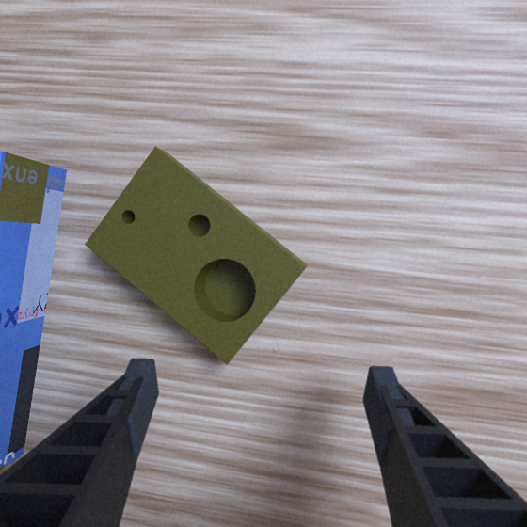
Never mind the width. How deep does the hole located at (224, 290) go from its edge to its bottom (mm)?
roughly 17 millimeters
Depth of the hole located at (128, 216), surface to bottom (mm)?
roughly 11 millimeters
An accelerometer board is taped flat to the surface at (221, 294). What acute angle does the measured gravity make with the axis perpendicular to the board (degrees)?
roughly 0 degrees
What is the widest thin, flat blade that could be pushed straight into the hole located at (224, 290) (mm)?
roughly 28 millimeters
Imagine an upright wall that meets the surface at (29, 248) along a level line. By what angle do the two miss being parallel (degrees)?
roughly 0 degrees
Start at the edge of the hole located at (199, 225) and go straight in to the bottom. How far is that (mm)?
roughly 10 millimeters
